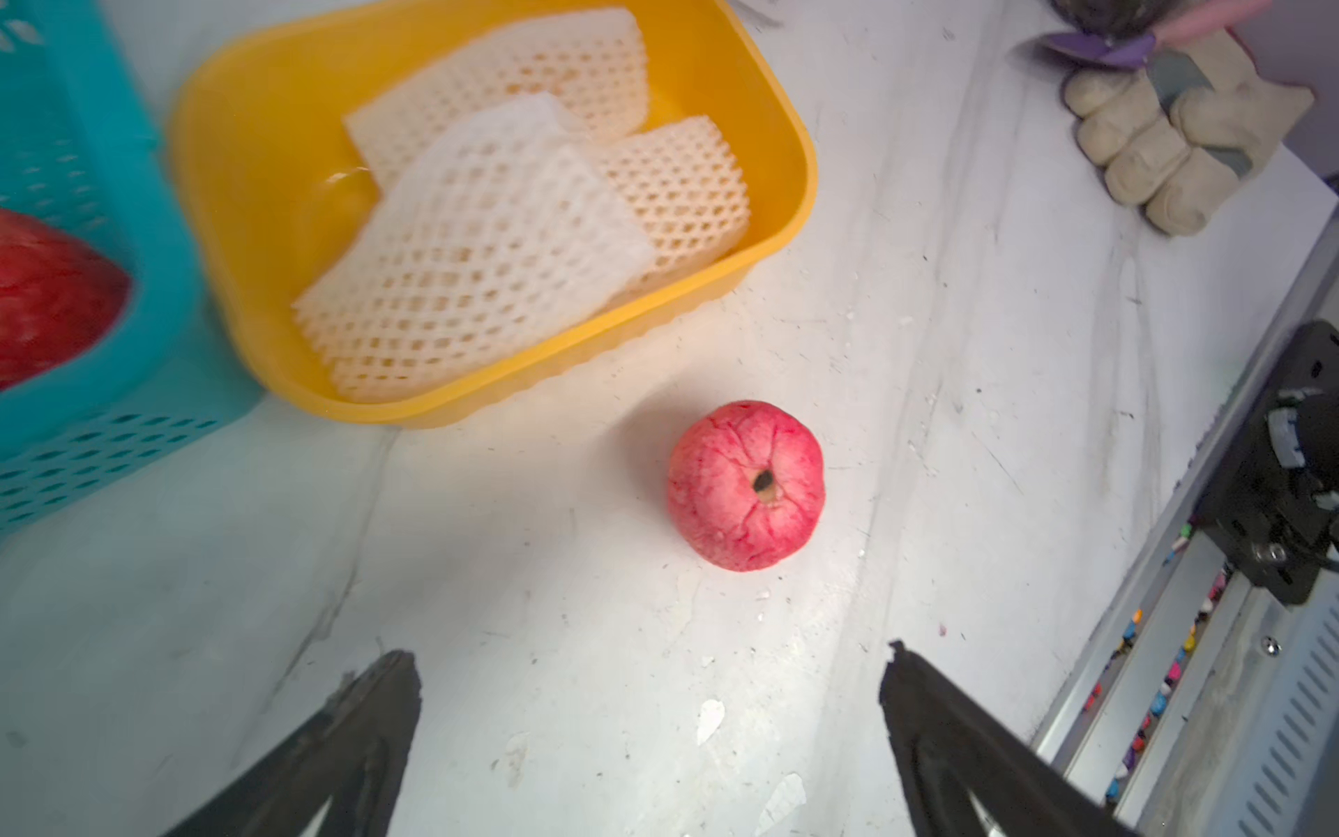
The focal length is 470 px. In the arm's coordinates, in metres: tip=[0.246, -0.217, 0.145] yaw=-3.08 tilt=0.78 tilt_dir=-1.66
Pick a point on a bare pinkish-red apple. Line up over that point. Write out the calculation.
Bare pinkish-red apple: at (746, 460)
Going straight down, the gripper lands at: (618, 617)
Error right in the picture ≈ 0.045 m
Error up in the picture ≈ 0.058 m
Picture right, in the arm's axes = (cos(yaw), sin(yaw)) = (cos(-3.08), sin(-3.08)) = (-0.998, -0.062)
Picture up, in the arm's axes = (-sin(yaw), cos(yaw)) = (0.062, -0.998)
Move = error right × picture right + error up × picture up = 0.045 × (-0.998, -0.062) + 0.058 × (0.062, -0.998) = (-0.041, -0.061) m
New position = tip + move = (0.246, -0.217) + (-0.041, -0.061) = (0.205, -0.278) m
Length of the move = √((-0.041)² + (-0.061)²) = 0.073 m
Lined up before moving (within 0.02 m)? 0.073 ≥ 0.02, so no
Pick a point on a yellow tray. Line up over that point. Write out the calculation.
Yellow tray: at (276, 187)
Going straight down, the gripper lands at: (618, 617)
Error right in the picture ≈ -0.163 m
Error up in the picture ≈ 0.178 m
Picture right, in the arm's axes = (cos(yaw), sin(yaw)) = (cos(-3.08), sin(-3.08)) = (-0.998, -0.062)
Picture up, in the arm's axes = (-sin(yaw), cos(yaw)) = (0.062, -0.998)
Move = error right × picture right + error up × picture up = -0.163 × (-0.998, -0.062) + 0.178 × (0.062, -0.998) = (0.174, -0.168) m
New position = tip + move = (0.246, -0.217) + (0.174, -0.168) = (0.420, -0.385) m
Length of the move = √(0.174² + (-0.168)²) = 0.242 m
Lined up before moving (within 0.02 m)? 0.242 ≥ 0.02, so no
